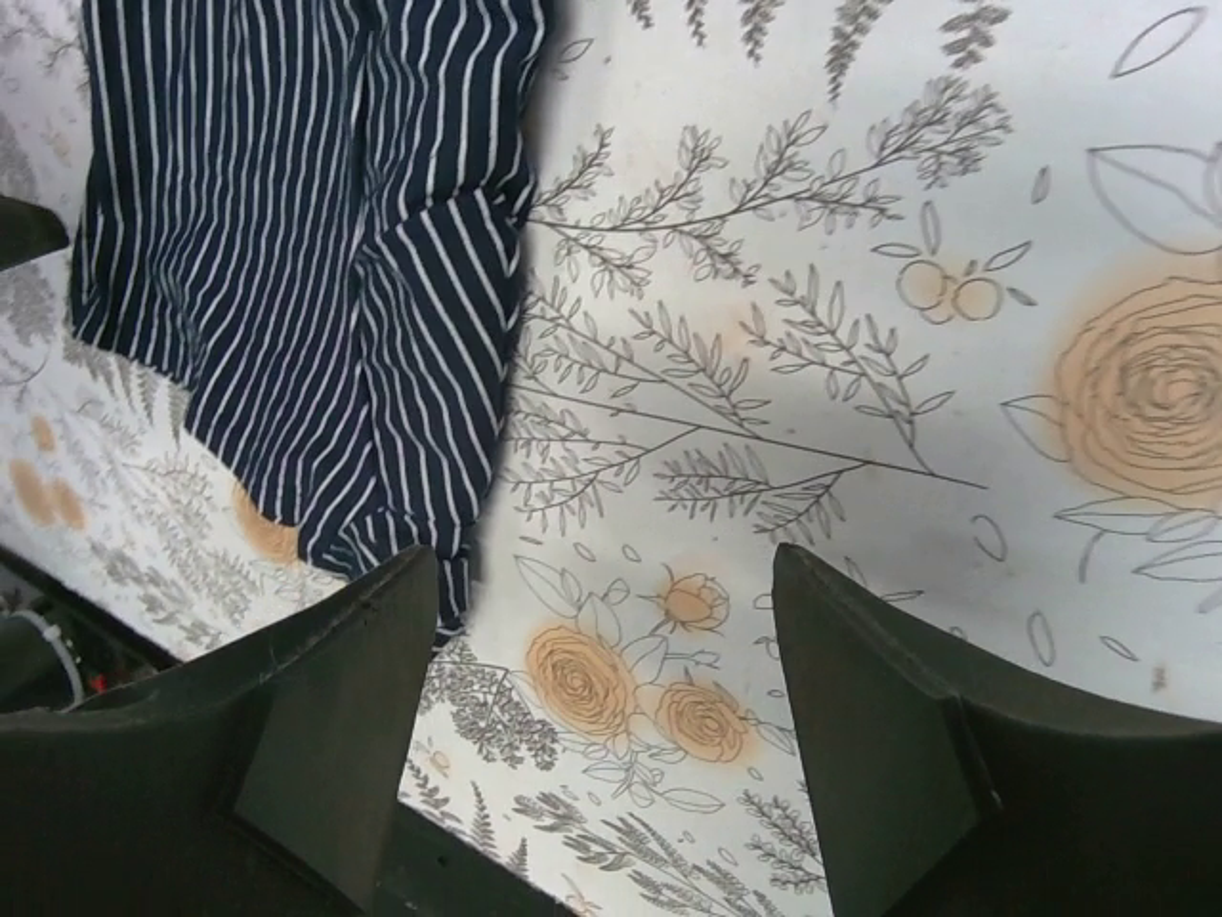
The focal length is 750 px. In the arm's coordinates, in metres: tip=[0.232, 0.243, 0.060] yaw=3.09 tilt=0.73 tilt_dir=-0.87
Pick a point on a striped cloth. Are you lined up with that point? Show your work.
Striped cloth: at (308, 195)
Spot straight below the gripper: (706, 485)
Offset right in the picture: about -0.120 m
Offset up in the picture: about 0.067 m
Picture right, in the arm's axes = (cos(yaw), sin(yaw)) = (cos(3.09), sin(3.09)) = (-0.999, 0.052)
Picture up, in the arm's axes = (-sin(yaw), cos(yaw)) = (-0.052, -0.999)
Move = offset right * picture right + offset up * picture up = -0.120 * (-0.999, 0.052) + 0.067 * (-0.052, -0.999) = (0.116, -0.073) m
Goal = tip + move = (0.232, 0.243) + (0.116, -0.073) = (0.348, 0.170) m
Length of the move = sqrt(0.116^2 + (-0.073)^2) = 0.137 m
Lined up (within 0.02 m)? 0.137 >= 0.02, so no
